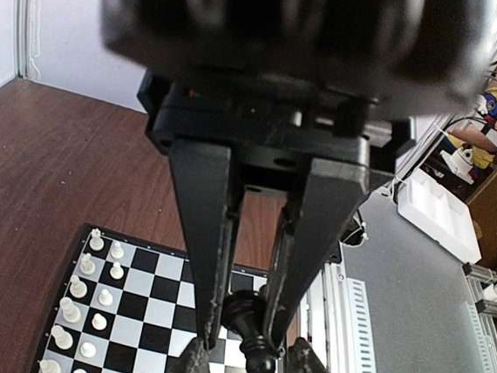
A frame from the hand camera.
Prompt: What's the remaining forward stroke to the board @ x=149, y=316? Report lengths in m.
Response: 0.153 m or so.

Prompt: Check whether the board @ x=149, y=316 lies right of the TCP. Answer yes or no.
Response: No.

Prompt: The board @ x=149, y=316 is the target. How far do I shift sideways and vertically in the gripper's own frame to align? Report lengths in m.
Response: Move the gripper 0.110 m to the left and 0.156 m down.

